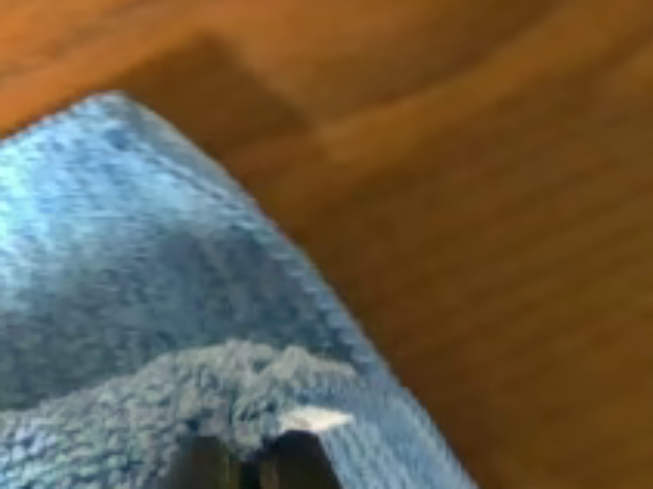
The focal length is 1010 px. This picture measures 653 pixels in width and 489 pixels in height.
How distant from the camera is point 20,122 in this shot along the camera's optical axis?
16.8 cm

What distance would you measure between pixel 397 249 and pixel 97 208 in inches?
1.91

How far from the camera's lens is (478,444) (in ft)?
0.491

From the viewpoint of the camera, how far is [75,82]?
16.7 cm

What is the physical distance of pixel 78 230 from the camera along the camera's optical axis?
0.161 meters

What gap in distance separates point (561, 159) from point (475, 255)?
0.063ft

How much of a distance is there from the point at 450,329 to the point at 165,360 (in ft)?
0.140

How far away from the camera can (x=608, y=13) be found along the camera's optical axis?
0.501 ft

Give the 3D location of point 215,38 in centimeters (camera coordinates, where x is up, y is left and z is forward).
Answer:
(3.4, 1.9, 16.4)

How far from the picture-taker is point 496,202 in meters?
0.153

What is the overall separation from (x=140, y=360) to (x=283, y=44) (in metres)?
0.055

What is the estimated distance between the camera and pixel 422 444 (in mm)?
144

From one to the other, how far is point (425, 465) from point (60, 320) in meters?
0.061

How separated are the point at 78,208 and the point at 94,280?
0.040ft

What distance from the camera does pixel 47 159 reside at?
165 millimetres

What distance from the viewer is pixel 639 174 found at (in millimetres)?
150

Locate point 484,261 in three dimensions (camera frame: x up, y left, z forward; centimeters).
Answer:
(-0.2, -2.3, 15.2)

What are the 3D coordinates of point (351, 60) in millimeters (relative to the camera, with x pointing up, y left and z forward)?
(29, -4, 159)
